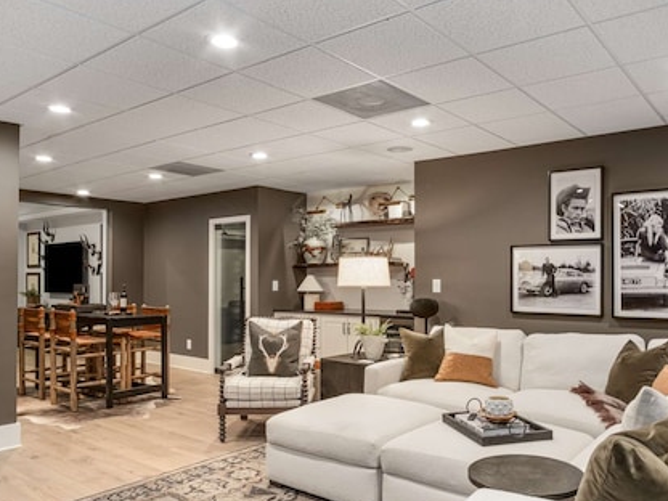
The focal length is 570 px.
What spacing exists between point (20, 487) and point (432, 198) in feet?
12.9

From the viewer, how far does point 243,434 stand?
4585 millimetres

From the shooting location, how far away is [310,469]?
10.4 ft

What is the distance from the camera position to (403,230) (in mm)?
6440

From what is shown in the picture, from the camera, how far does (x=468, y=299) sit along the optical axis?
16.8 feet

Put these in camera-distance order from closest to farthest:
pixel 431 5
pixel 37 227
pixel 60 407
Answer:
pixel 431 5
pixel 60 407
pixel 37 227

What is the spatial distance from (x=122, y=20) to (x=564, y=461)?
2.73m

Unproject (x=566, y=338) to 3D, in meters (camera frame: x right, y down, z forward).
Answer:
(1.72, 0.65, 4.10)

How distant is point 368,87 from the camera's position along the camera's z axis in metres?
3.48

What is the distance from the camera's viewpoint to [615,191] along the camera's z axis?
432 centimetres

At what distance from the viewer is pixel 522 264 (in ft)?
15.7

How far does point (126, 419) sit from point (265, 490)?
234cm

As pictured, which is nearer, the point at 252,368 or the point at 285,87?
the point at 285,87

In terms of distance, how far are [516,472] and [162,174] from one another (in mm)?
5249

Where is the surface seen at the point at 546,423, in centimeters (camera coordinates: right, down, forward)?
(127, 103, 327)

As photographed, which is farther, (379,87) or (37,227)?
(37,227)

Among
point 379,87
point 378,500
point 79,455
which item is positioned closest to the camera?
point 378,500

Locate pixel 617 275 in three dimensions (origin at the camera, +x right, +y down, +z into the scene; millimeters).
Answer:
(2191, 192, 4256)

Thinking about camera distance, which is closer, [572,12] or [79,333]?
[572,12]

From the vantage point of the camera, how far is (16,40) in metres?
2.93

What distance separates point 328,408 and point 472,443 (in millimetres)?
1061

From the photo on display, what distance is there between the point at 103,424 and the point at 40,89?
9.30ft

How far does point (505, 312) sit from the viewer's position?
488cm
